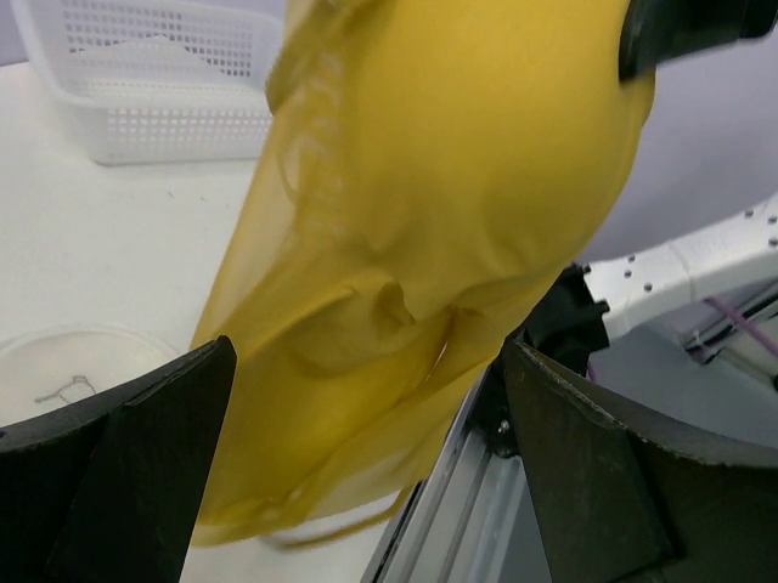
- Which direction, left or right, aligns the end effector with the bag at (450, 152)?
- Right
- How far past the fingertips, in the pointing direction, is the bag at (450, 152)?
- 0.029 m
